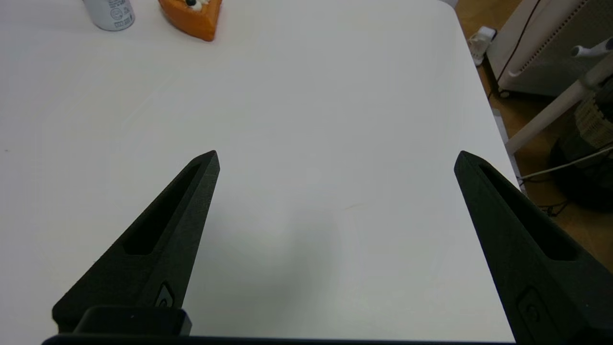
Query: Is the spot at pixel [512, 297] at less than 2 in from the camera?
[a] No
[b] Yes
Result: a
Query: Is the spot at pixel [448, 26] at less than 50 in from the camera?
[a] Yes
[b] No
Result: a
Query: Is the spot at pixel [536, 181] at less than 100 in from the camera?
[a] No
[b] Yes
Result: b
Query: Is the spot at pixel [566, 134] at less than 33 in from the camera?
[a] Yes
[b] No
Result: b
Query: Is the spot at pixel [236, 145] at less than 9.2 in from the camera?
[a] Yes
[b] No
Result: b
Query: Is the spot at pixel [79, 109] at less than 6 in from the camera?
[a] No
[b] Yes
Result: a
